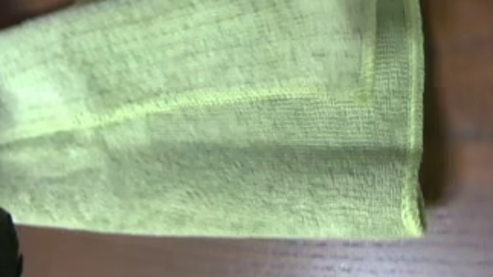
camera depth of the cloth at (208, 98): 8.1 inches
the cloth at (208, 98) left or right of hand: left
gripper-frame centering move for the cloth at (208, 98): left: 0.7 inches and down: 1.0 inches
